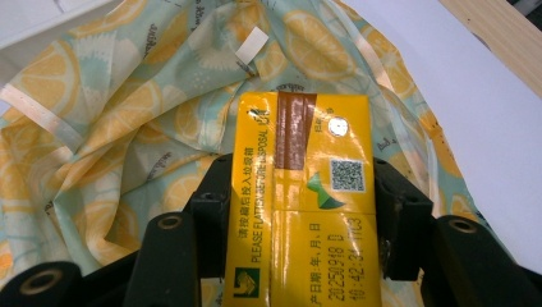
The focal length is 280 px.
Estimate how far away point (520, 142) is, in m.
0.213
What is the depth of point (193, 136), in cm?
16.9
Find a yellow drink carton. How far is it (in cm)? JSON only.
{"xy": [302, 262], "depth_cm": 6.2}
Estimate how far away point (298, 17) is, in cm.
15.4
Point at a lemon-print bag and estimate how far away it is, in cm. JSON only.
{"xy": [118, 123], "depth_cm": 13.8}
